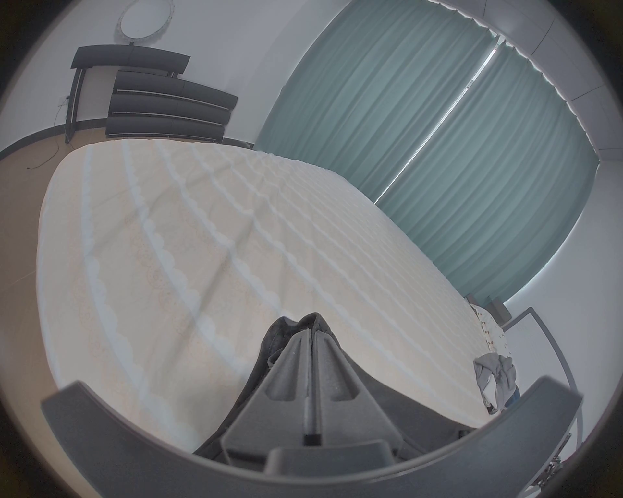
Prompt: How far is it from point 445,271 over to point 293,238 (centimeters)?
Response: 166.8 cm

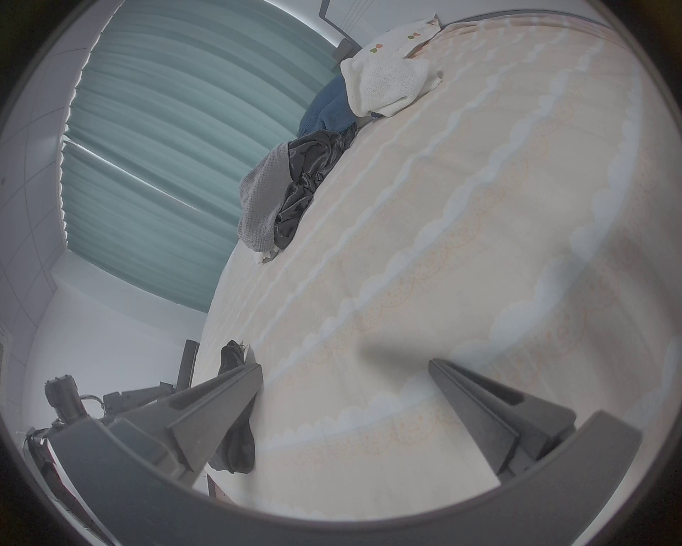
Prompt: How far is it from point 429,249 over to point 328,329 (centimeters)?
Response: 10.6 cm

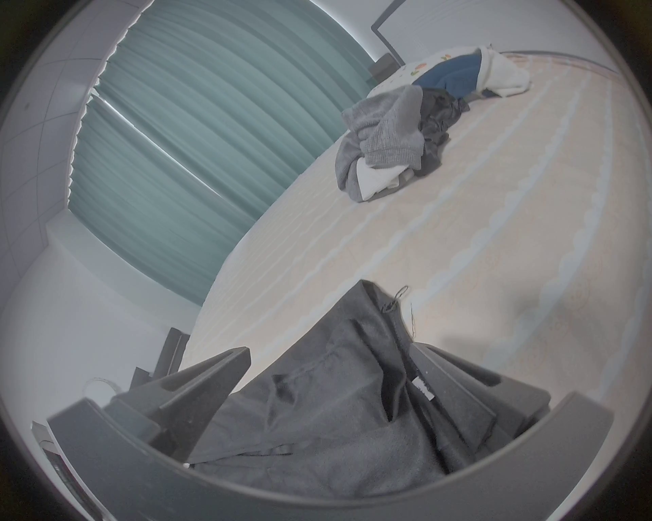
Prompt: How far is it from point 231,294 over to point 235,168 (centimeters)?
Response: 117.8 cm

